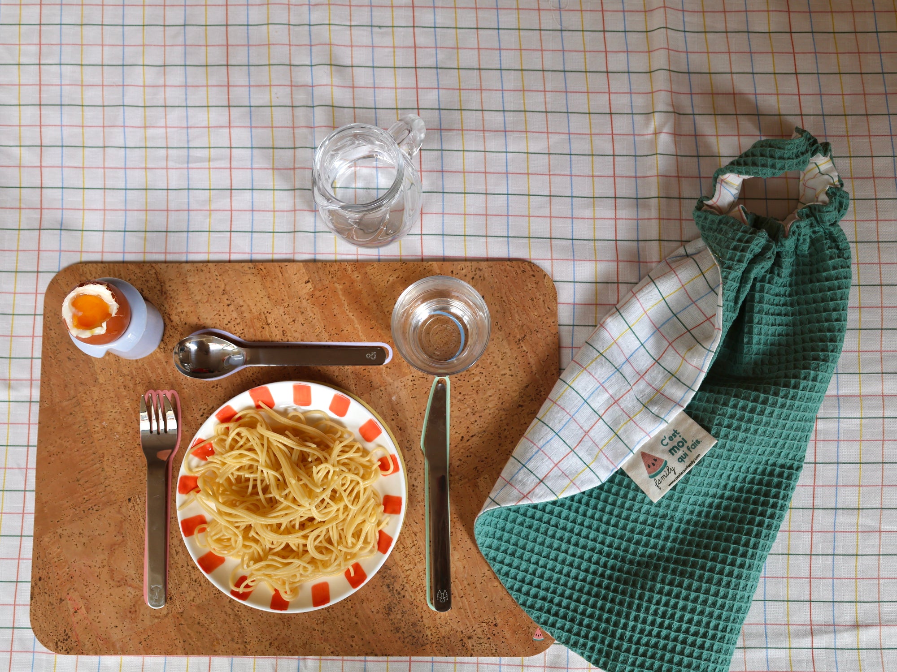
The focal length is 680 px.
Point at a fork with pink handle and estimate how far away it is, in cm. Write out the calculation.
Position in the image: (158, 484)
Edges: (154, 608), (159, 389)
Span in pixels = √((159 − 154)² + (608 − 389)²) = 219 px
Actual span ≈ 16.6 cm
Distance from the camera = focal length × actual span / span in pixels = 680 × 16.6 / 219 = 51.5 cm
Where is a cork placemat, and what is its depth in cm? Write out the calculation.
Position in the image: (396, 390)
Edges: (34, 519), (547, 394)
Span in pixels = √((547 − 34)² + (519 − 394)²) = 528 px
Actual span ≈ 40.6 cm
Distance from the camera = focal length × actual span / span in pixels = 680 × 40.6 / 528 = 52.3 cm
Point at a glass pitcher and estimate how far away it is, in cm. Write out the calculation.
Position in the image: (369, 181)
Edges: (352, 243), (402, 117)
Span in pixels = √((402 − 352)² + (243 − 117)²) = 136 px
Actual span ≈ 10.2 cm
Distance from the camera = focal length × actual span / span in pixels = 680 × 10.2 / 136 = 51.0 cm
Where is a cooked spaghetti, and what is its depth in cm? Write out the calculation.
Position in the image: (287, 497)
Edges: (188, 463), (375, 544)
Span in pixels = √((375 − 188)² + (544 − 463)²) = 204 px
Actual span ≈ 15.0 cm
Distance from the camera = focal length × actual span / span in pixels = 680 × 15.0 / 204 = 50.0 cm
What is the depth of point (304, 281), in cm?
53.4
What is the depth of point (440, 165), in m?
0.546
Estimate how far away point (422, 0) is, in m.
0.560
